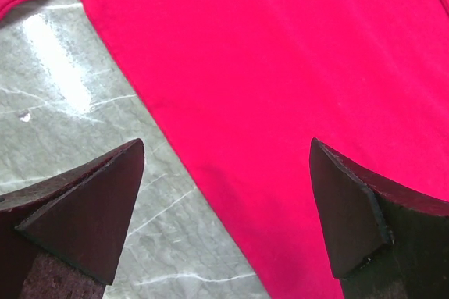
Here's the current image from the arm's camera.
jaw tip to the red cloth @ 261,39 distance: 127 mm
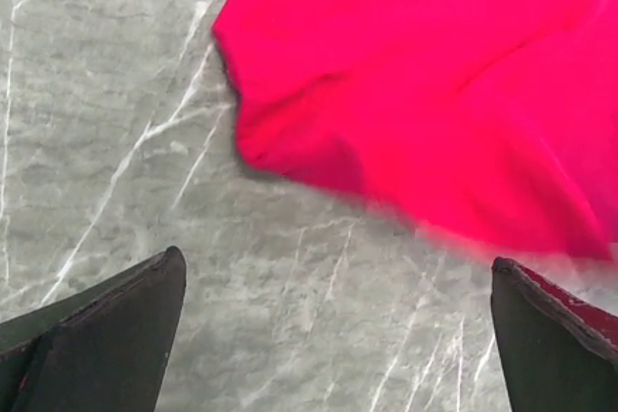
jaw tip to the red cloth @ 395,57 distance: 207 mm
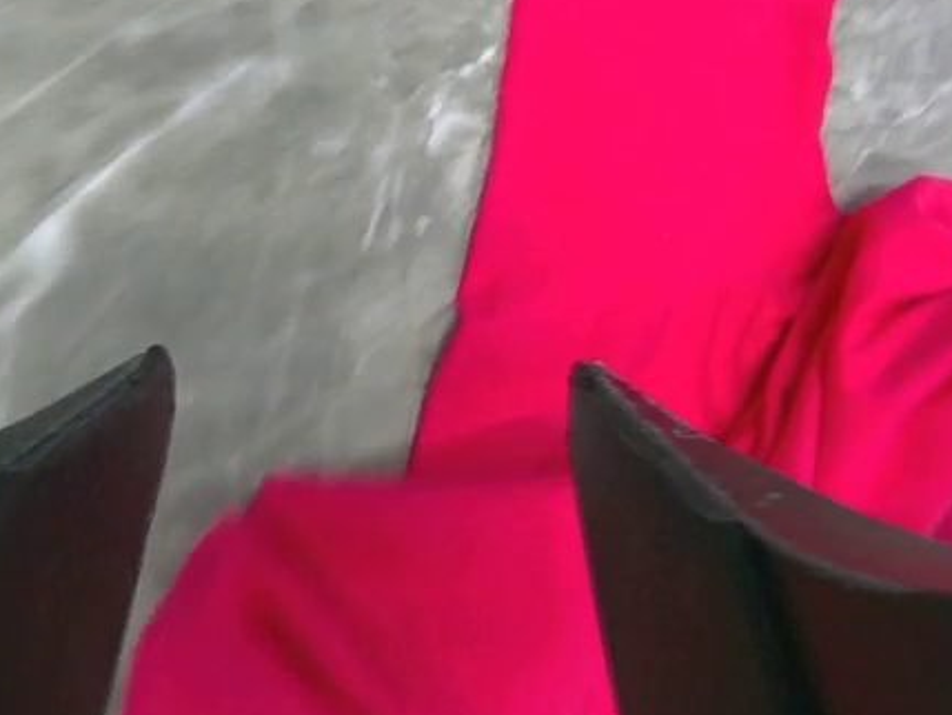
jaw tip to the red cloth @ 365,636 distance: 158 mm
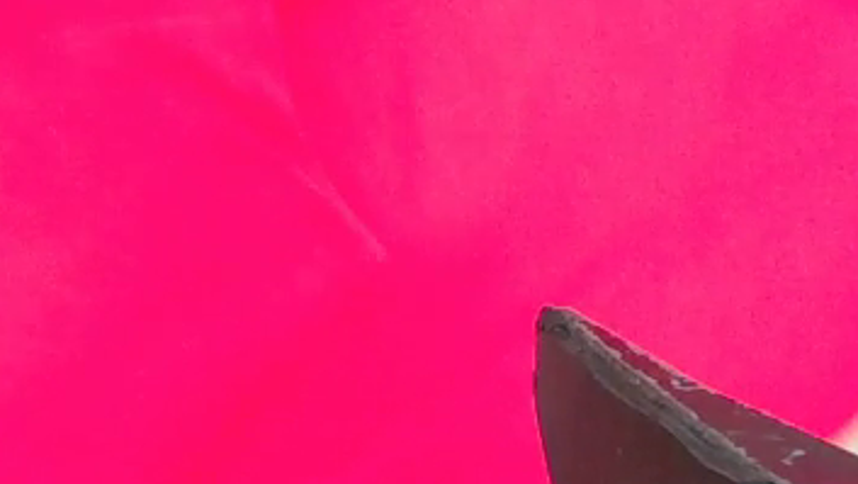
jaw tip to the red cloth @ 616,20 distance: 345 mm
